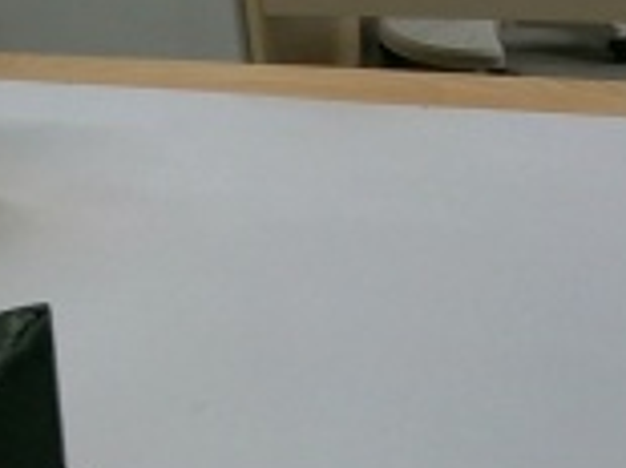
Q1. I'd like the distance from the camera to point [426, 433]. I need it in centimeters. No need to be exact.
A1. The camera is 23cm from point [426, 433].

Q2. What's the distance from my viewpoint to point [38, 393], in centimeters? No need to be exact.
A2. It's about 9cm away.

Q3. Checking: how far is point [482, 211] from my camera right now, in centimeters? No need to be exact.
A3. The camera is 33cm from point [482, 211].

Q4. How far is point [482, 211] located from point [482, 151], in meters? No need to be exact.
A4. Roughly 0.05m.

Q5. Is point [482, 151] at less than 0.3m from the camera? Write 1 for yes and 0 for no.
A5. 0

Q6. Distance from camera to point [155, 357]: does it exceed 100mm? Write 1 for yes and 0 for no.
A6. 1

